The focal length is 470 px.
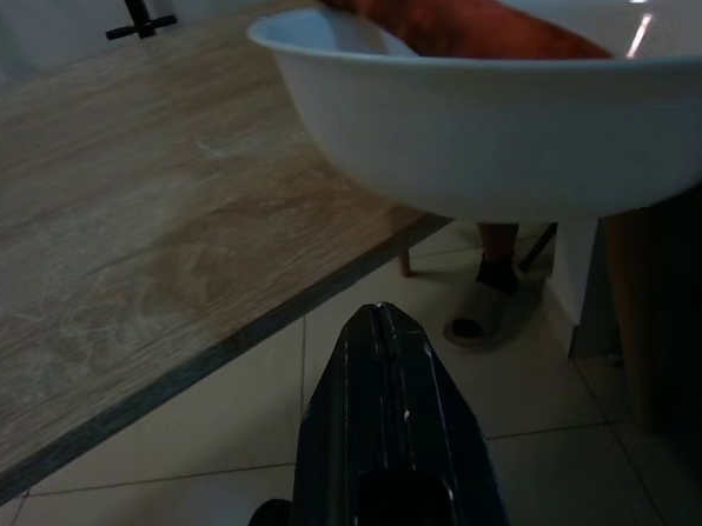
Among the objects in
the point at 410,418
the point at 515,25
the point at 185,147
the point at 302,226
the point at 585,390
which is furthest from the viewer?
the point at 585,390

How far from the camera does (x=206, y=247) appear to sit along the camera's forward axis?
0.652ft

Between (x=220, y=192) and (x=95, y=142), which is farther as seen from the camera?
(x=95, y=142)

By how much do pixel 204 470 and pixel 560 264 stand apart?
31.75 inches

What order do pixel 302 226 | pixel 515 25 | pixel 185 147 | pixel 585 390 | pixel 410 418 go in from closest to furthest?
pixel 410 418
pixel 515 25
pixel 302 226
pixel 185 147
pixel 585 390

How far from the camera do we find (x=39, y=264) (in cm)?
21.2

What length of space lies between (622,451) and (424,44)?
0.90 m

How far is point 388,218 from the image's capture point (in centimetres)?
19.2

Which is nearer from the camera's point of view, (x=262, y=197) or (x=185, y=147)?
(x=262, y=197)

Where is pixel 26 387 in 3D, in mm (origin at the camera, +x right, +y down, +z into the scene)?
(-108, 42, 151)

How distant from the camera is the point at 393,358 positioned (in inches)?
3.15

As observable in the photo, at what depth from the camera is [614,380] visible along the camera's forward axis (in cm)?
91.3

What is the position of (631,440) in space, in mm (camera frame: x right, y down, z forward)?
(504, 319, 835)

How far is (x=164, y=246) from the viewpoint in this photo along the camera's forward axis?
0.673ft

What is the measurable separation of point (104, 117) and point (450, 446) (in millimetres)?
415

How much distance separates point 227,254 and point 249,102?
19.2cm

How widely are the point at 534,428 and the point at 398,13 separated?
86.4cm

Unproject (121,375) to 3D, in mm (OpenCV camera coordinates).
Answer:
(-74, 36, 148)

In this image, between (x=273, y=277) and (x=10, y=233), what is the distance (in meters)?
0.17

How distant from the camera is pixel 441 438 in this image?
0.218ft

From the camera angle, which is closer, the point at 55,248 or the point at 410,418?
the point at 410,418

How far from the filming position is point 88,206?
0.826 ft

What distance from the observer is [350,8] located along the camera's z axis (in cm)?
18.7
